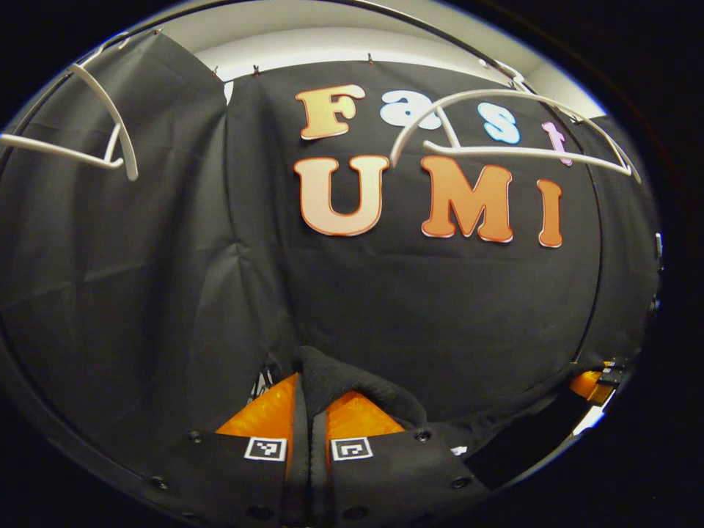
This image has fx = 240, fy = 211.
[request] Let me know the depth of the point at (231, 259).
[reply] About 81.2 cm from the camera.
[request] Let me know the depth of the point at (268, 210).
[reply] About 89.6 cm from the camera.
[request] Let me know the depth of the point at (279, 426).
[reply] About 7.0 cm from the camera.
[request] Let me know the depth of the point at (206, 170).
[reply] About 69.2 cm from the camera.
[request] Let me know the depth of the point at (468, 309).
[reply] About 79.2 cm from the camera.
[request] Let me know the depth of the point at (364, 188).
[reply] About 80.4 cm from the camera.
